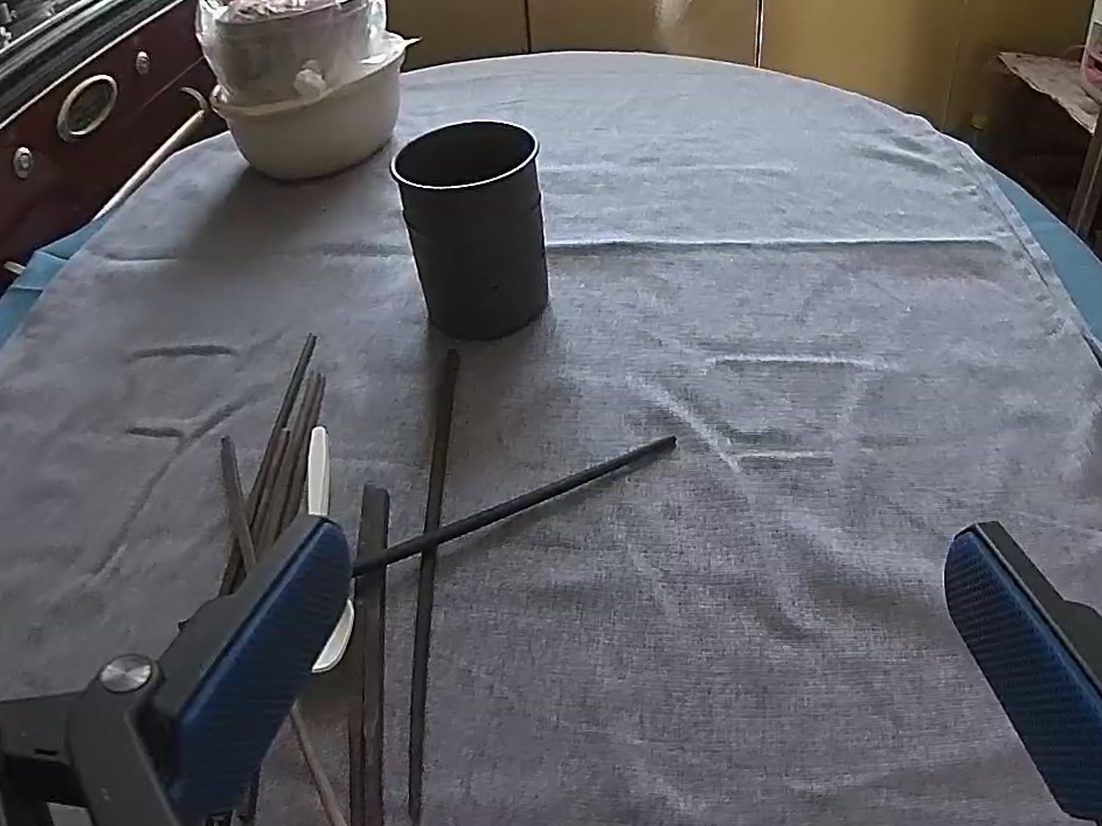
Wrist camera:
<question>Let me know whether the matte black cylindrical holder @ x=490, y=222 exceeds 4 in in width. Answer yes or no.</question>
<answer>No.</answer>
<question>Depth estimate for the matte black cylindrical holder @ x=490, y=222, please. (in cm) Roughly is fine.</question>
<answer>36</answer>
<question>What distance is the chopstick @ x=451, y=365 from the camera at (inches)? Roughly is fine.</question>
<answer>15</answer>
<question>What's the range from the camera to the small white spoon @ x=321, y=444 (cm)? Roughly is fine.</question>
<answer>34</answer>
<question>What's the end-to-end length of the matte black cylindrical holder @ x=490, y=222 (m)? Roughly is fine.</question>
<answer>0.13</answer>
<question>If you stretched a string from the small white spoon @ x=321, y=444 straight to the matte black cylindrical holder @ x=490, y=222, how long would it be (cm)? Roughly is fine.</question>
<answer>15</answer>
